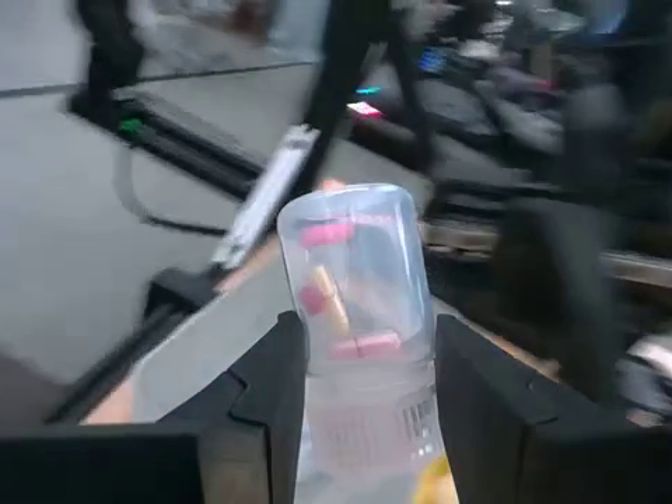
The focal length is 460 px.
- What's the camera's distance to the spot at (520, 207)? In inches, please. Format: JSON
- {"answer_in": 6.1}
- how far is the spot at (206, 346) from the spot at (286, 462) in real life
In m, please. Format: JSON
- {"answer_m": 0.161}
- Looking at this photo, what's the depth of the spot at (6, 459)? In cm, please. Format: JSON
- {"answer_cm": 3.4}
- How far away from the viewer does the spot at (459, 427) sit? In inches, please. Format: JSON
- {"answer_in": 3.3}
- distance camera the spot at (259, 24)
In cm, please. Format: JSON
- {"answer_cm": 397.8}
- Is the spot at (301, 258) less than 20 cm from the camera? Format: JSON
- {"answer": true}
